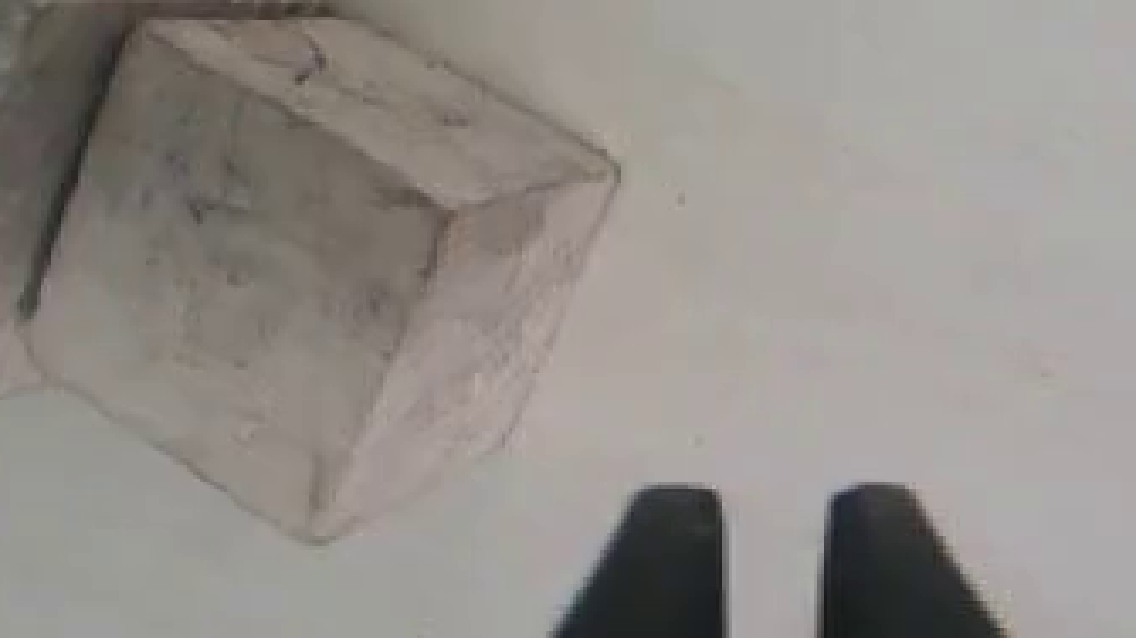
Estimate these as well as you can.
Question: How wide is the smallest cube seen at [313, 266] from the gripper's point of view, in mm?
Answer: approx. 55 mm

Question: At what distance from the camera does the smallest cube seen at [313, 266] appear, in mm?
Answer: approx. 162 mm

